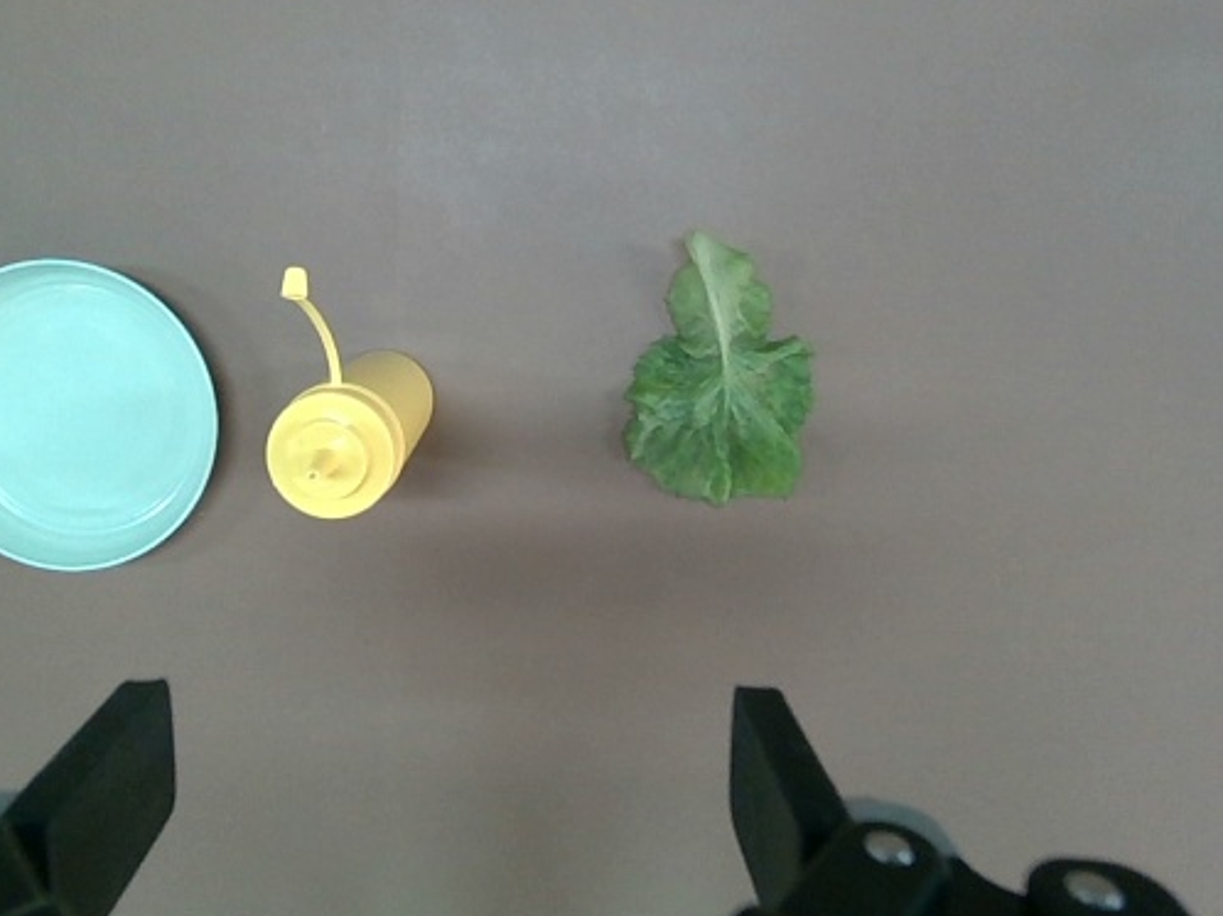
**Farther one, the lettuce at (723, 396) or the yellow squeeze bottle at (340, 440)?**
the lettuce

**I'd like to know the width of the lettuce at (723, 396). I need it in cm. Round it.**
11 cm

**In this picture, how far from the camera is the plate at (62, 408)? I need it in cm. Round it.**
61 cm

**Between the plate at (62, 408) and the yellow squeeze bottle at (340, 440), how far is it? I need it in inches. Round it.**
11 in

